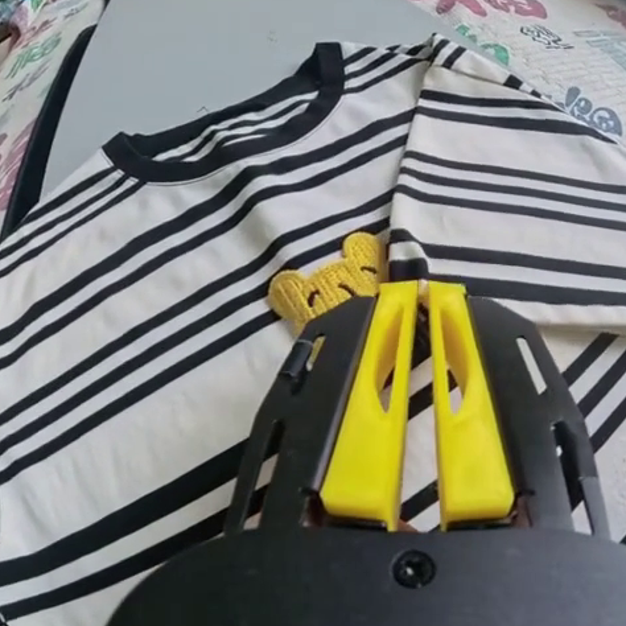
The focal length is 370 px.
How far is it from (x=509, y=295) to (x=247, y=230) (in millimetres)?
168

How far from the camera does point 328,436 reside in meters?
0.077

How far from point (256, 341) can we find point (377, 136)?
17.8 cm

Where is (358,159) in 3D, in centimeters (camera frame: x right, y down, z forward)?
(2.9, -11.2, 25.8)

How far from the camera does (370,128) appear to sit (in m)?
0.270

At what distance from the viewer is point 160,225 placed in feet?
0.854

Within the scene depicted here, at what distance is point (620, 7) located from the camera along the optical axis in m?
0.412

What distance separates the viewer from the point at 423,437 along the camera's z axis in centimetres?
17.1

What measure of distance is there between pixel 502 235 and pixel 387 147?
0.112 metres

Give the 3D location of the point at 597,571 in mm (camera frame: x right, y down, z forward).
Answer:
(39, 41, 37)

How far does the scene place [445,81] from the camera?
10.65 inches

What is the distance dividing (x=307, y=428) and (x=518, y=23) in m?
0.577

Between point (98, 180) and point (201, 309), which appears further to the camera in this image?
point (98, 180)

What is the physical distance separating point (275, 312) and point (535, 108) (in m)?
0.267

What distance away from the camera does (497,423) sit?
7.0 centimetres

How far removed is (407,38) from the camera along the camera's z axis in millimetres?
346

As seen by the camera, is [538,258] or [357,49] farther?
[357,49]

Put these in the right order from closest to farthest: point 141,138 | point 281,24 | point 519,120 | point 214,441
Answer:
1. point 214,441
2. point 519,120
3. point 141,138
4. point 281,24

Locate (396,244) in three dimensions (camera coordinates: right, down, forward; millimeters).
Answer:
(48, -39, 210)

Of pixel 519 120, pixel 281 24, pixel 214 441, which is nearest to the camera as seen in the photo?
pixel 214 441

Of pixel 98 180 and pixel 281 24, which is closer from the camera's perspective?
pixel 98 180

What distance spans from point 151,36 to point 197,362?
1.793 ft

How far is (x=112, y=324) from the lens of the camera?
0.769 feet
